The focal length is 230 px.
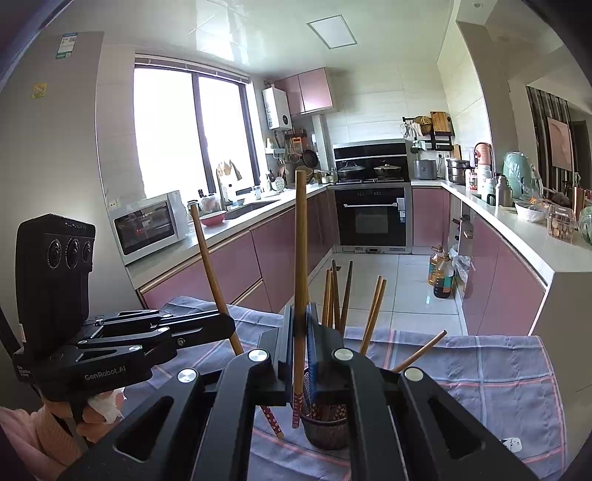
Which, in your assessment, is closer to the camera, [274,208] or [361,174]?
[274,208]

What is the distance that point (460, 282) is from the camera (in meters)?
1.315

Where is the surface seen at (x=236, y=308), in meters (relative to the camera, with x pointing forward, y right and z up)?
(0.560, -0.154, -0.134)

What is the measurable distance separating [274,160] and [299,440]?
2.577 metres

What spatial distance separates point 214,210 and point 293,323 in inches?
65.41

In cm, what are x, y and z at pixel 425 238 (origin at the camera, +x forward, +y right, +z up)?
(213.5, 136.9, 18.8)

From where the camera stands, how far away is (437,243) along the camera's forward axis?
209.3 cm

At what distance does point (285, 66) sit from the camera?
190.8 centimetres

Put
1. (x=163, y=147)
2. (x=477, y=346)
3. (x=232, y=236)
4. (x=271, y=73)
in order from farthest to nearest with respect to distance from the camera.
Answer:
1. (x=271, y=73)
2. (x=163, y=147)
3. (x=232, y=236)
4. (x=477, y=346)

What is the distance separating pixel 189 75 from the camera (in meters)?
1.381

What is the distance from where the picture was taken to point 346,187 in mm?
2304

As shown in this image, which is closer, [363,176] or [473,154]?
[473,154]

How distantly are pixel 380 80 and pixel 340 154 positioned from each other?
1.163m

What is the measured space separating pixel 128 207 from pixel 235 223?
1.937 ft

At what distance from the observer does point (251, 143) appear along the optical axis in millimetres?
2286

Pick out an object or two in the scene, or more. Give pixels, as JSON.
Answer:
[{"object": "checked cloth", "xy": [500, 370]}]

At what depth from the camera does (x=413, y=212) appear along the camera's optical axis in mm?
2081

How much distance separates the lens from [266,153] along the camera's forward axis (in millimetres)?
2302
